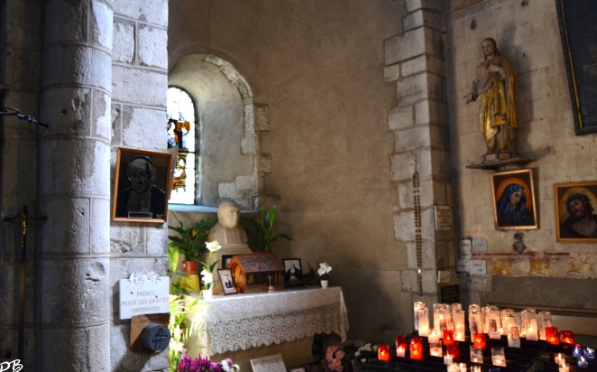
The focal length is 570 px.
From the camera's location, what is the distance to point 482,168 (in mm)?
5282

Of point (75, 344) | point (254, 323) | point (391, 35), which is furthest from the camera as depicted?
point (391, 35)

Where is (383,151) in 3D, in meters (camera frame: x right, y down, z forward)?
(0.88, -0.36, 5.86)

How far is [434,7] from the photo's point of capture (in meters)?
5.66

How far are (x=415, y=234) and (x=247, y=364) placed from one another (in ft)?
6.54

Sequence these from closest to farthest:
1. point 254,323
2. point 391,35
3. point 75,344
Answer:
point 75,344 → point 254,323 → point 391,35

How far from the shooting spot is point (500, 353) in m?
3.25

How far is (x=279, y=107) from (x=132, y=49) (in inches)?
133

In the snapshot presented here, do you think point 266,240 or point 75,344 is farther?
point 266,240

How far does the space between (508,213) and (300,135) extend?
2458 mm

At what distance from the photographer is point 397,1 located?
5775 millimetres

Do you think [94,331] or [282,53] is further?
[282,53]

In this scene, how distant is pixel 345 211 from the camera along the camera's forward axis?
6.13 m

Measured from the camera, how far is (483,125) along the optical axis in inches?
201

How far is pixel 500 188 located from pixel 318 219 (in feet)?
6.63

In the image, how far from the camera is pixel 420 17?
5557mm

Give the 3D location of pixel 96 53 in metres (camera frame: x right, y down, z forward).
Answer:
(-1.09, -0.71, 3.05)

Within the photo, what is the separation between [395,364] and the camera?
349 cm

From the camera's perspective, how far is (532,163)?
5038mm

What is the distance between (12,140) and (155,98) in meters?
0.83

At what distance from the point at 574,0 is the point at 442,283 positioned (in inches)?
105

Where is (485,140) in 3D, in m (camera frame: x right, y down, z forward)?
(1.71, -0.42, 5.19)

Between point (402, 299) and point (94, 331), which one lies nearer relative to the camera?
point (94, 331)
